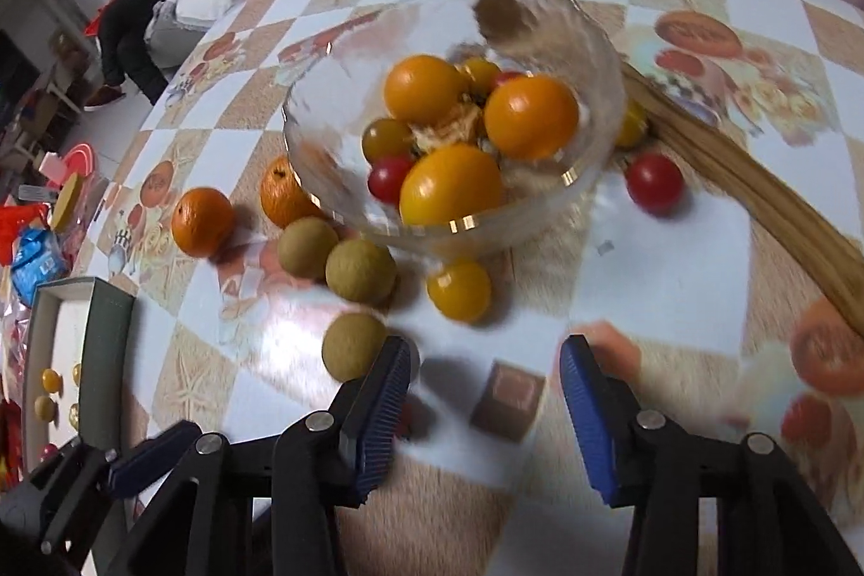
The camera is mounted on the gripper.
| the long wooden spoon distance from lens | 11.0 centimetres |
| grip width for the yellow tomato | 2.1 centimetres |
